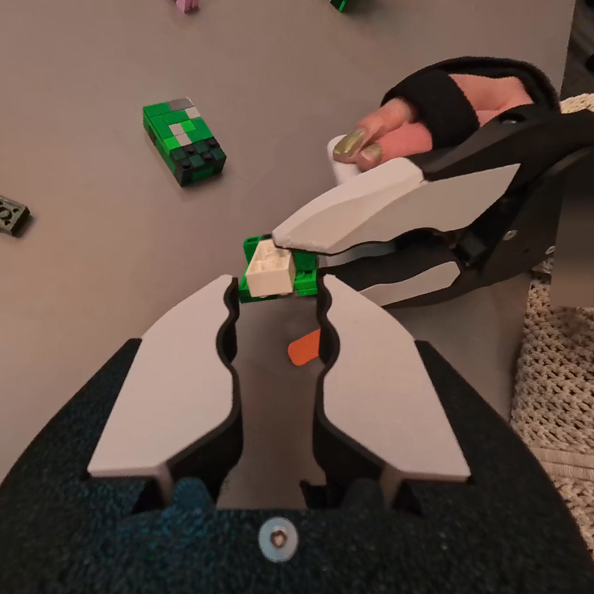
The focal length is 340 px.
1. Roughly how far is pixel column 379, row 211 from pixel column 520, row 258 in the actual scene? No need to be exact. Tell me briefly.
Looks like 10 centimetres.
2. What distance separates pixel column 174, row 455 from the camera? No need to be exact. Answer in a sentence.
It's about 6 centimetres away.
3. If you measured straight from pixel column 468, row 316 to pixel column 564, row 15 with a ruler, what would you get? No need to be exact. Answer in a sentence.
They're about 55 centimetres apart.
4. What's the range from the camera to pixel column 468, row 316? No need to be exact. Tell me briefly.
30 centimetres from the camera.
